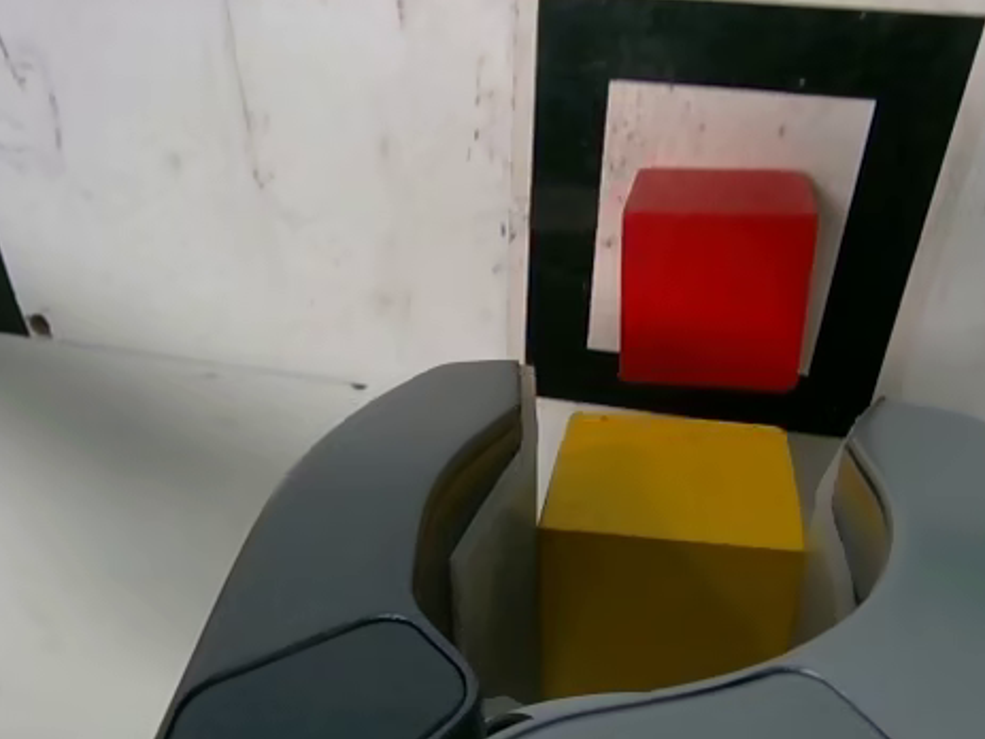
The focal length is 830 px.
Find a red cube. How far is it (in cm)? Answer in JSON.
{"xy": [720, 241], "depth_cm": 17.3}
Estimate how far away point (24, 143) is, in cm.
23.9
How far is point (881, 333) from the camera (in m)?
0.213
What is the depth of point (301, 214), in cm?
23.2
